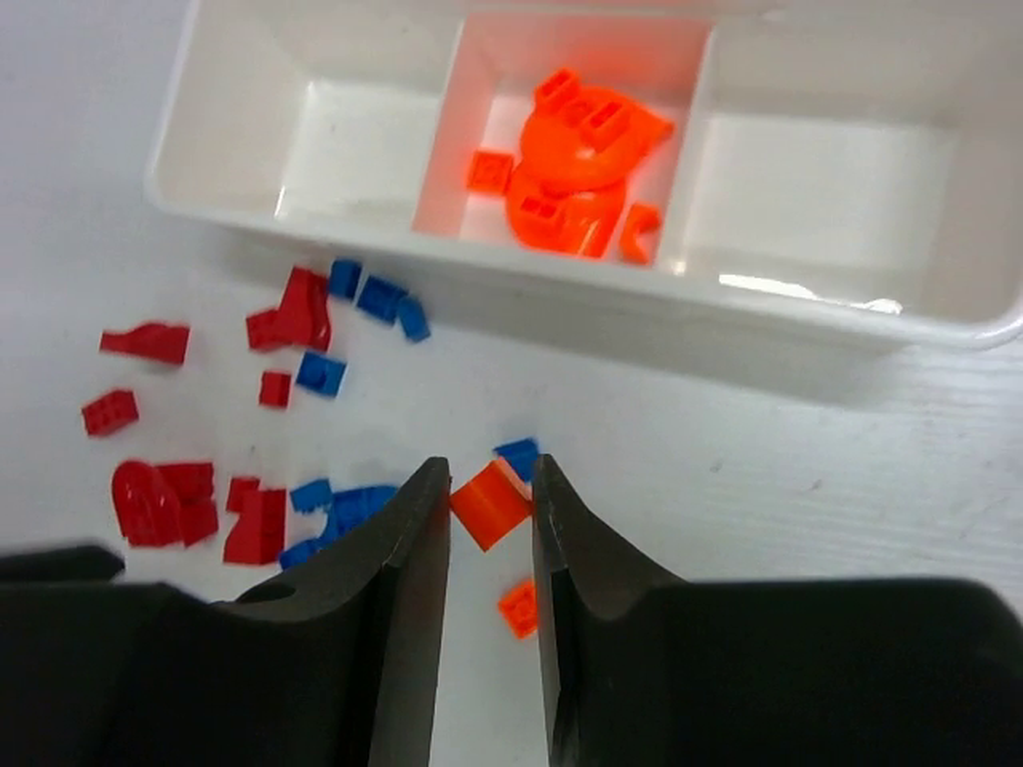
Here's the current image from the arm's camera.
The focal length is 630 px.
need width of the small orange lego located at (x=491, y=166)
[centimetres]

Maybe 1.6 cm.

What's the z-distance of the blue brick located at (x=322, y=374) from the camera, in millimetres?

Estimated at 264 mm.

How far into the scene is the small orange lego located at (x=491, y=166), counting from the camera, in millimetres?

Roughly 246 mm from the viewpoint.

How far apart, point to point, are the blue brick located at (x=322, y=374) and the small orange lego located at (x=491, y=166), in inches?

The distance is about 4.3 in.

